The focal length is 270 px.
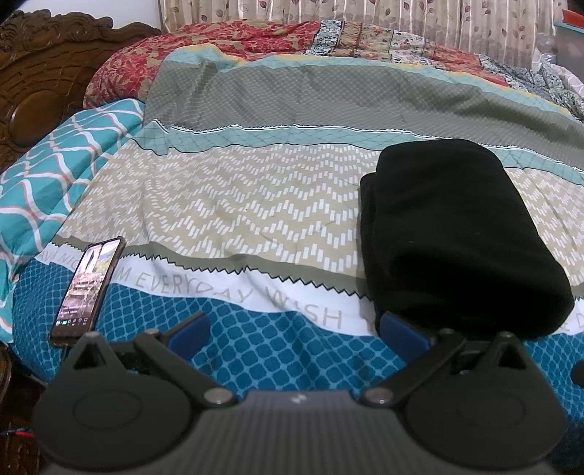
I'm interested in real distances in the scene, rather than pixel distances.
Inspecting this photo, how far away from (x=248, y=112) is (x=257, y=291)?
48.7 centimetres

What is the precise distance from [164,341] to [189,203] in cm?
28.6

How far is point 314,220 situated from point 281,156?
0.574ft

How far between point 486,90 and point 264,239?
0.691 meters

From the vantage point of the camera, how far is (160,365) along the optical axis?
71mm

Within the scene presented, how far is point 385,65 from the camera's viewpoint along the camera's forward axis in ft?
1.762

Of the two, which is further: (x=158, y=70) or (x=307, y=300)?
(x=158, y=70)

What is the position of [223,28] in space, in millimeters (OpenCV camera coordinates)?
(-301, -894, 789)

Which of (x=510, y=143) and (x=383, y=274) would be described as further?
(x=510, y=143)

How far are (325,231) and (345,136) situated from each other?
26.2cm

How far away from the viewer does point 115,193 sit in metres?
0.409

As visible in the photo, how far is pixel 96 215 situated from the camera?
1.212 feet

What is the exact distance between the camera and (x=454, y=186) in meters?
0.219

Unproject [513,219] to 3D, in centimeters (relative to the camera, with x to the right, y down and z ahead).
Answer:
(18.4, -2.6, 17.7)

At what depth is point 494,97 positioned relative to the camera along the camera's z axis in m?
0.470

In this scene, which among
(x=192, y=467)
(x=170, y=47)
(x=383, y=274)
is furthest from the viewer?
(x=170, y=47)

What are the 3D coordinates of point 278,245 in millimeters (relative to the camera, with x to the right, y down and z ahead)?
(-19, -5, 269)

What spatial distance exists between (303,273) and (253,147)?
309 millimetres

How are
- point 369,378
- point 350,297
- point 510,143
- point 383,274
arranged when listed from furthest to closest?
point 510,143
point 350,297
point 383,274
point 369,378

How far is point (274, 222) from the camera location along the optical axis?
0.298 m

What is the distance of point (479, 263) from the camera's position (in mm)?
148

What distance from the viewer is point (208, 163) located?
1.428 ft

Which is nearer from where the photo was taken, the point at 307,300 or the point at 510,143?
the point at 307,300
